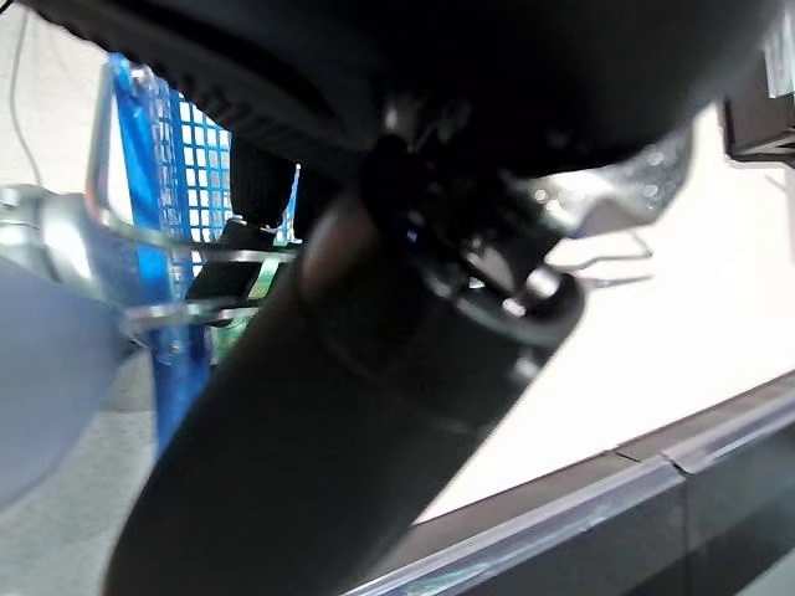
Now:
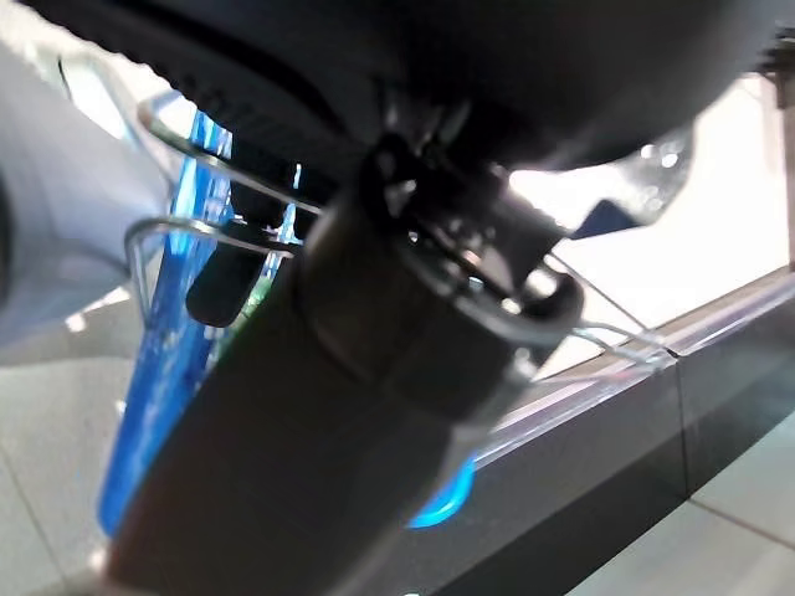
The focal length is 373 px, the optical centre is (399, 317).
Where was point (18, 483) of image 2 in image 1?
out of view
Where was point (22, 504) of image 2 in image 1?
out of view
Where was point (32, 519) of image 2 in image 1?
out of view
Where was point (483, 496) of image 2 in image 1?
out of view
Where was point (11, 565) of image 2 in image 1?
out of view
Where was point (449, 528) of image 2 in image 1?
out of view
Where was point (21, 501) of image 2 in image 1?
out of view
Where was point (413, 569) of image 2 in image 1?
out of view
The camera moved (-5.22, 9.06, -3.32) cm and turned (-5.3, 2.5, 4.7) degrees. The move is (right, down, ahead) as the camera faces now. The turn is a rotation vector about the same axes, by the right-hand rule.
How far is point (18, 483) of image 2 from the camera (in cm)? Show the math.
Same point in image 1: out of view, so can't triangulate
Depth ≈ 45.9 cm
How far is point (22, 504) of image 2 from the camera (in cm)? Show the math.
Same point in image 1: out of view, so can't triangulate
Depth ≈ 46.2 cm
